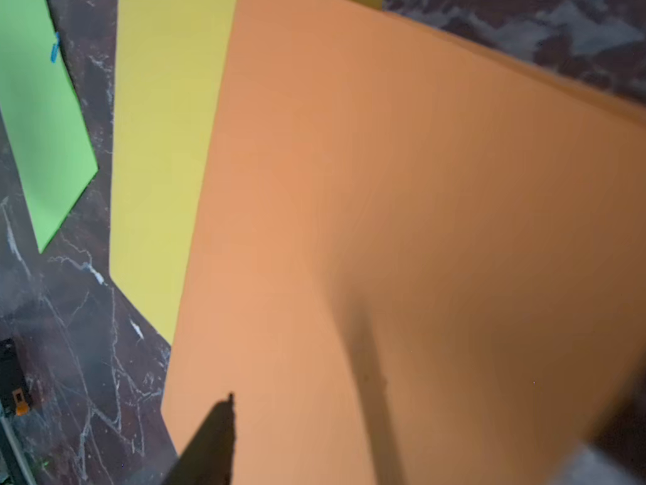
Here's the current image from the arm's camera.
Pushing the lime green document at (12, 19) over toward the orange document at (467, 233): right or left, camera view?
=> right
With pixel x growing to the right, is the x of the orange document at (467, 233) minus the x of the lime green document at (12, 19) positive or negative?
=> positive
